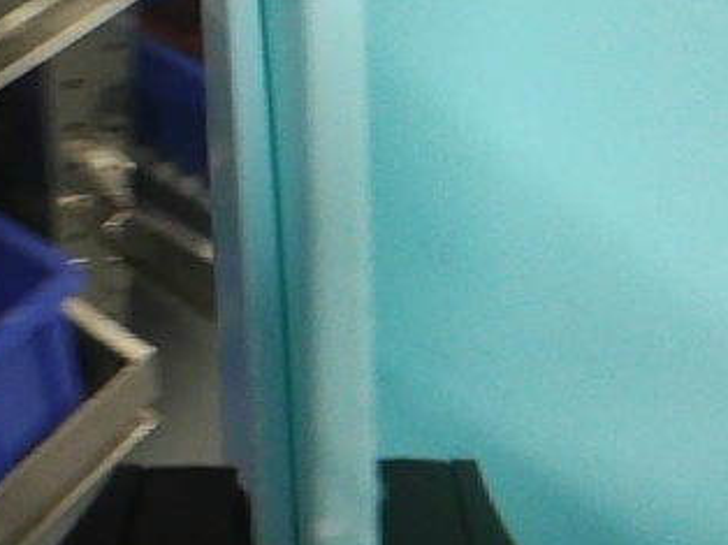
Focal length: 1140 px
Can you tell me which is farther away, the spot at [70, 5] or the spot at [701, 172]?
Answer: The spot at [70, 5].
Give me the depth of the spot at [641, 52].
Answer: 18.1cm.
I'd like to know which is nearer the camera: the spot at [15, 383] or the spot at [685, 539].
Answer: The spot at [685, 539].
